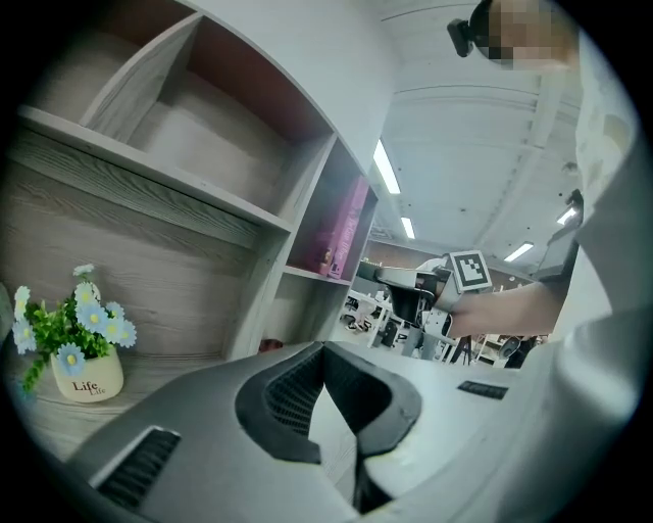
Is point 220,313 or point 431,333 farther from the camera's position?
point 220,313

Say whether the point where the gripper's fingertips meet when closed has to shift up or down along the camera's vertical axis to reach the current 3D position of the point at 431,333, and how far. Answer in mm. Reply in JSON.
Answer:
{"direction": "down", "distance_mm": 62}

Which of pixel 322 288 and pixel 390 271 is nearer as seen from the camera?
pixel 390 271

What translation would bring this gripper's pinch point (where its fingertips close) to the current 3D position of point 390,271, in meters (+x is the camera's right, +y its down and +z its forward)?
(0.098, -0.035, 0.138)

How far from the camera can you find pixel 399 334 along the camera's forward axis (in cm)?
319.8

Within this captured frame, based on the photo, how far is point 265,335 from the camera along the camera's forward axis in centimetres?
41.6

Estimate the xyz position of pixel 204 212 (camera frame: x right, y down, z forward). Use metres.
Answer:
(-0.219, -0.085, 0.226)

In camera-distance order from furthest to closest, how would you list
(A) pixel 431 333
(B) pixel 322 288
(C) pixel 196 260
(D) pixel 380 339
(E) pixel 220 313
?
(D) pixel 380 339, (B) pixel 322 288, (E) pixel 220 313, (C) pixel 196 260, (A) pixel 431 333

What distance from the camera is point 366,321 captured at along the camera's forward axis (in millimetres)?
3110

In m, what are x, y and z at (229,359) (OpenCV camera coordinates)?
(-0.232, 0.233, 0.291)

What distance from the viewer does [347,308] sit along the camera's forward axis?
11.382ft

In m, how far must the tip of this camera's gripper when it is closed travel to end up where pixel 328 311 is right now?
0.377

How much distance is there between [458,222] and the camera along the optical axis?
110.68 inches

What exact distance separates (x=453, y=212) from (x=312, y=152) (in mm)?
3630

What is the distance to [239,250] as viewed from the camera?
0.307 meters

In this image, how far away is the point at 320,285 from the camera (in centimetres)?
50.8

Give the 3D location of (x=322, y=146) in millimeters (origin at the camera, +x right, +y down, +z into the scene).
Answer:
(-9, -219, 257)

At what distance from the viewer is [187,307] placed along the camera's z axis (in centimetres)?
24.1

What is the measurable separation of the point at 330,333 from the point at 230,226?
397 millimetres

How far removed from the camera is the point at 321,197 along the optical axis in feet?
1.478

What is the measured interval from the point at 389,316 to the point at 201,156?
3.251m

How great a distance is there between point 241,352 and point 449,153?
2686mm

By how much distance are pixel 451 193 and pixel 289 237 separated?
3174 mm

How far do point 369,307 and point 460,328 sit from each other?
3151 millimetres

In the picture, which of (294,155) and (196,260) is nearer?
(196,260)

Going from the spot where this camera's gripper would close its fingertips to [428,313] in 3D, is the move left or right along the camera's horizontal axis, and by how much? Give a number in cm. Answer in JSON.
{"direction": "right", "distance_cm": 15.4}

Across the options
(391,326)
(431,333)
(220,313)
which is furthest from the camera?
(391,326)
